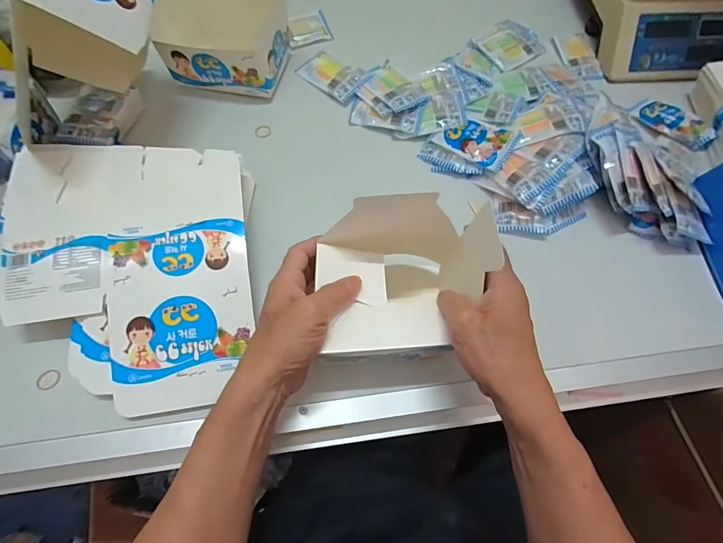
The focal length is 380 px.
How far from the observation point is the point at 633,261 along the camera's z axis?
20.69 inches

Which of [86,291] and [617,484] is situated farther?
[617,484]

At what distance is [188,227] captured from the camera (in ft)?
1.303

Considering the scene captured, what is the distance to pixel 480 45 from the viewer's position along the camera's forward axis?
0.588m

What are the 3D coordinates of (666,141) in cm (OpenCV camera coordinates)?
(42.3, -18.0, 52.8)

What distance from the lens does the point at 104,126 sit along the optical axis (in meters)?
0.474

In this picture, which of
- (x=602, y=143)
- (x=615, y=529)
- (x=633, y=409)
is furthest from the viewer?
(x=633, y=409)

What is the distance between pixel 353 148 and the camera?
1.932ft

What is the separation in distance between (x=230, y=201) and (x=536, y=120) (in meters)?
0.390

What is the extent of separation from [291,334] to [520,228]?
1.047 feet

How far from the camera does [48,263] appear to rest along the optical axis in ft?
1.236

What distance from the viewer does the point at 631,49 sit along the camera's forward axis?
55.9 cm

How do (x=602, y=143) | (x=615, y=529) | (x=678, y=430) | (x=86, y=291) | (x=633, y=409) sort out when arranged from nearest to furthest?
1. (x=615, y=529)
2. (x=86, y=291)
3. (x=602, y=143)
4. (x=678, y=430)
5. (x=633, y=409)

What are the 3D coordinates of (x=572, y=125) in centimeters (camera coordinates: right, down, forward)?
(25.8, -17.8, 46.6)

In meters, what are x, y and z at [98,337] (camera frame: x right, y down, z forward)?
(-0.255, 0.064, 0.366)

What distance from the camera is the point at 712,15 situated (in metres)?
0.556

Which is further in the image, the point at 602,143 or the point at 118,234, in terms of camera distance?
the point at 602,143

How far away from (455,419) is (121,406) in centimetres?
34.6

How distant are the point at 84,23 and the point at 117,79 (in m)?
0.166

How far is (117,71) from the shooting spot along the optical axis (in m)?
0.502

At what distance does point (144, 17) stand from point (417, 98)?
329 millimetres

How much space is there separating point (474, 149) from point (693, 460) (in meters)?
0.505

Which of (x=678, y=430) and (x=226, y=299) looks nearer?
(x=226, y=299)
